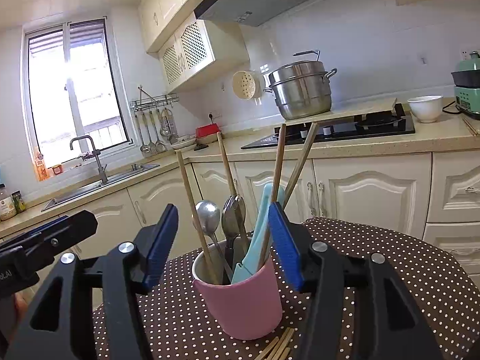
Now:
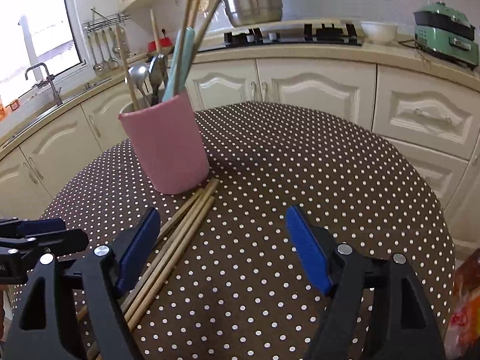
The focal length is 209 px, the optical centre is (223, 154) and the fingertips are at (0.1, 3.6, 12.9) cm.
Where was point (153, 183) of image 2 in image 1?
[222, 325]
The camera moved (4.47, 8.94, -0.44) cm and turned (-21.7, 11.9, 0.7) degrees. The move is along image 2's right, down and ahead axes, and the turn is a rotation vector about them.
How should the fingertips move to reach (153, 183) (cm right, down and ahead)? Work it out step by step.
Match in image 1: (222, 325)
Lens distortion: too large to triangulate
Depth ~ 24.7 cm
Right of the camera ~ -8.7 cm
Down from the camera ~ 3.5 cm
Offset = (right, down, depth) - fingertips = (-8.7, 3.5, 24.7) - (0.1, 3.6, 12.9) = (-8.8, -0.1, 11.8) cm
Would the fingertips close on that exact spot? no
